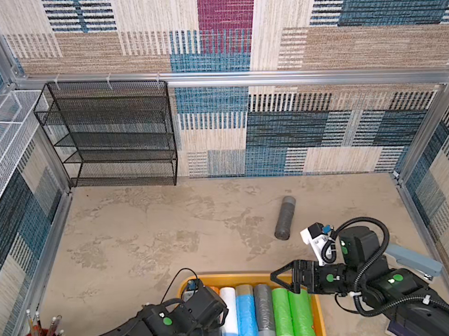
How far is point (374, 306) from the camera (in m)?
0.593
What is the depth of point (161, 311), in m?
0.600
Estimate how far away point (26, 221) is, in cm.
102.4
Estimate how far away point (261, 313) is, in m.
0.843
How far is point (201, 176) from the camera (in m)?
1.257
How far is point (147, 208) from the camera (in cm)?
115.8
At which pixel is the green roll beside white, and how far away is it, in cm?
(285, 334), 80.7 cm
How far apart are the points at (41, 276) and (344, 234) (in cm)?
87.1
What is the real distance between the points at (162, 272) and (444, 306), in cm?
68.8
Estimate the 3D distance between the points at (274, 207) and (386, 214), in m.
0.364
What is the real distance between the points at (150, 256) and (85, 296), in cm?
20.6
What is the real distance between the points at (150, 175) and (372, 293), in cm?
87.3
